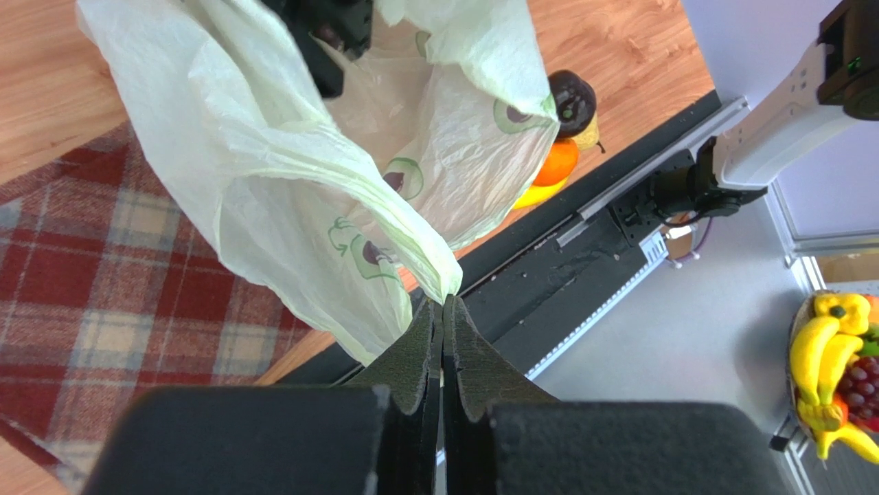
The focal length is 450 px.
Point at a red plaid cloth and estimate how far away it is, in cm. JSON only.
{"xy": [129, 315], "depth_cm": 33.4}
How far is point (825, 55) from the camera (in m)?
0.328
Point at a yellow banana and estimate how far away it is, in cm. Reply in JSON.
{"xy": [819, 331], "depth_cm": 72.0}
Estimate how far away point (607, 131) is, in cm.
61.5
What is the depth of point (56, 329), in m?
0.311
